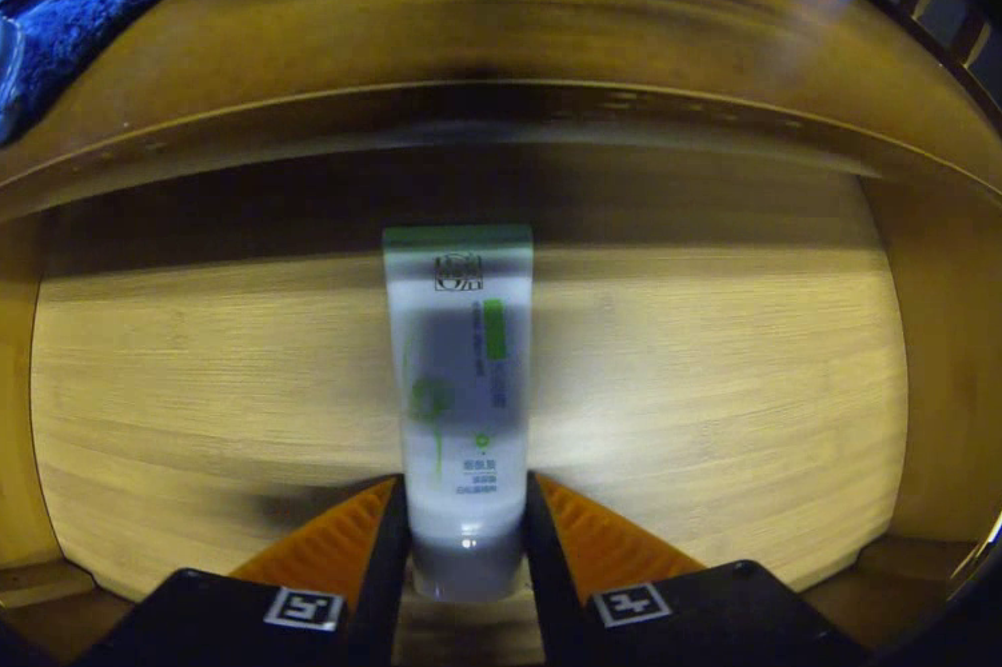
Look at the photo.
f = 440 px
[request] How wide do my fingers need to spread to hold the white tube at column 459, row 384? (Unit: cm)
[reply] Approx. 3.0 cm
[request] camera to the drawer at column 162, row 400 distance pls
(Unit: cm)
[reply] Approx. 12.2 cm
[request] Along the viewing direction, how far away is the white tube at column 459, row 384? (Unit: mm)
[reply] Approx. 103 mm
